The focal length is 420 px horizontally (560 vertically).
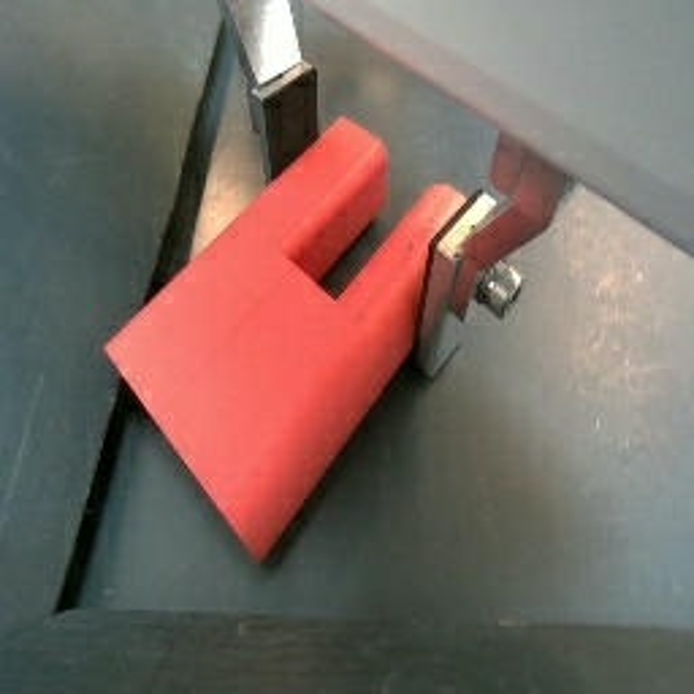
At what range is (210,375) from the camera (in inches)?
4.64

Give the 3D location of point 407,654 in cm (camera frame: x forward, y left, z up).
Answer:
(8.8, -1.4, -4.8)

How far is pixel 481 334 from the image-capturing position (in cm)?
14.2

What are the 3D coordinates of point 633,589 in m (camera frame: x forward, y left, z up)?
(0.105, -0.074, -0.046)

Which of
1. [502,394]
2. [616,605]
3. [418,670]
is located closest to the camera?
[418,670]

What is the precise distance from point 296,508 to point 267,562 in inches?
0.53

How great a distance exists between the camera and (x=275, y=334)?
12.4 cm

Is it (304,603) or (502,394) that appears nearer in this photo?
(304,603)

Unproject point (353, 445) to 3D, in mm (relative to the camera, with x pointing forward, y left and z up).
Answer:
(126, -4, -22)

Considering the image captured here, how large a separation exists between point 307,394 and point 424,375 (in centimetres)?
4.2

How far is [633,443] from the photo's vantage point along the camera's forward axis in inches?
4.81

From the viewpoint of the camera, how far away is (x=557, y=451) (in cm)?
12.2

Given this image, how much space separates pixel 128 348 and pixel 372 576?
0.084m

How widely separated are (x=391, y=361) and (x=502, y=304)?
36 millimetres

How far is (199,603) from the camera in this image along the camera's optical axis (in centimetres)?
10.9

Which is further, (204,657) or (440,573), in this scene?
(440,573)

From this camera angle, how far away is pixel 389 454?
125mm

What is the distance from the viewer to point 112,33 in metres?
0.170

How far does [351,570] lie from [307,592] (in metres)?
0.012

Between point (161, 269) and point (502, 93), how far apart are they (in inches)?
5.17

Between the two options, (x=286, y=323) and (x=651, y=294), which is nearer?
(x=286, y=323)

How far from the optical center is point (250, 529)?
0.107 meters

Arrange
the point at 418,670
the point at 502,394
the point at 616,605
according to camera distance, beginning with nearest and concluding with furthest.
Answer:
the point at 418,670 → the point at 616,605 → the point at 502,394
